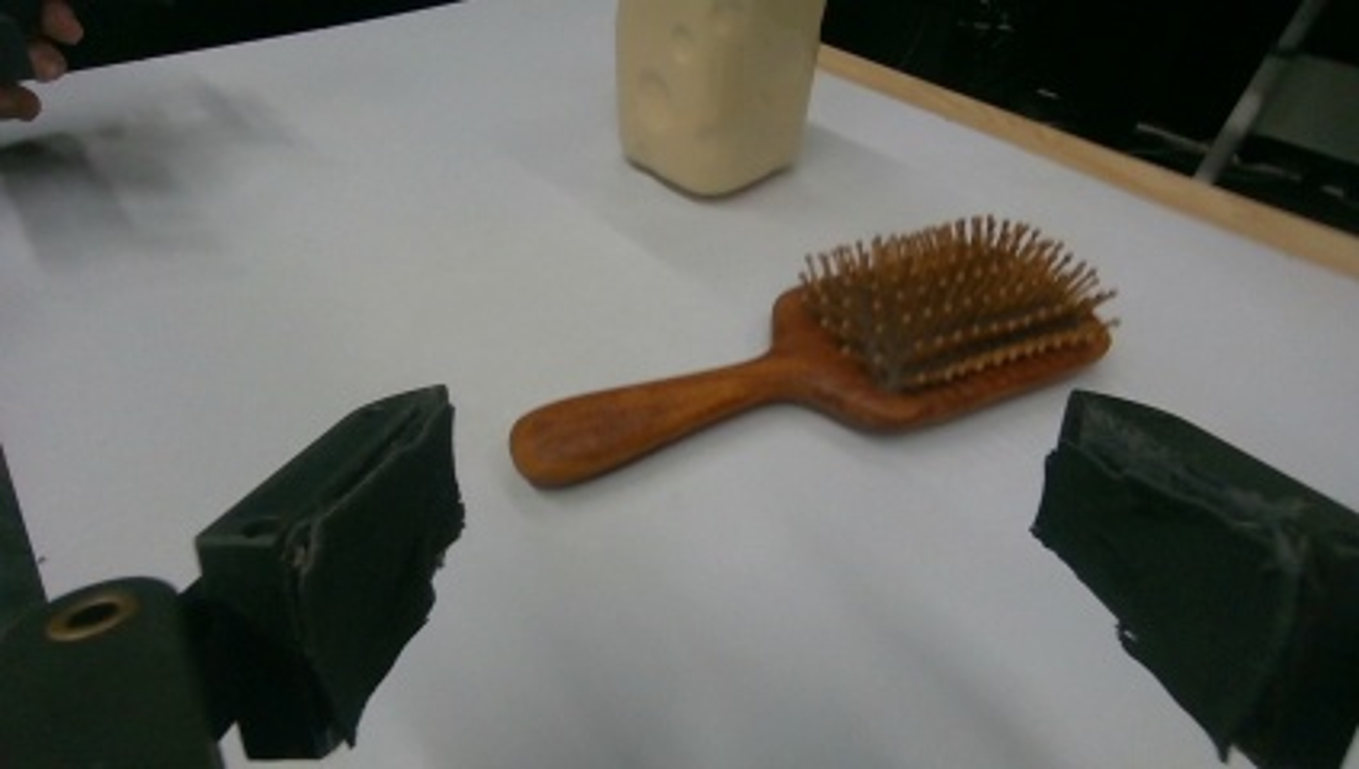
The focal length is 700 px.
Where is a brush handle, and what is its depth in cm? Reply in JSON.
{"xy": [591, 430], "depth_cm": 22.7}
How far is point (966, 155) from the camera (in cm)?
42.1
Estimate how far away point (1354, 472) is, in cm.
24.7
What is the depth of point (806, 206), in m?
0.368
